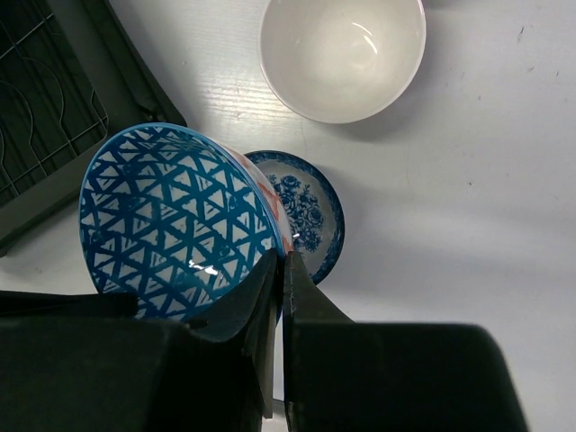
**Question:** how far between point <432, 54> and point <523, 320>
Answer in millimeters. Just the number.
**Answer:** 245

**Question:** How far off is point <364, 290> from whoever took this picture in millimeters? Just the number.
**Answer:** 332

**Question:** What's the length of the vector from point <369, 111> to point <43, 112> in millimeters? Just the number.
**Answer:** 302

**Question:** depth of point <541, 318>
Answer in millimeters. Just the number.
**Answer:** 307

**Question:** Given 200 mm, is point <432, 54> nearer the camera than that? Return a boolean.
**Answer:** false

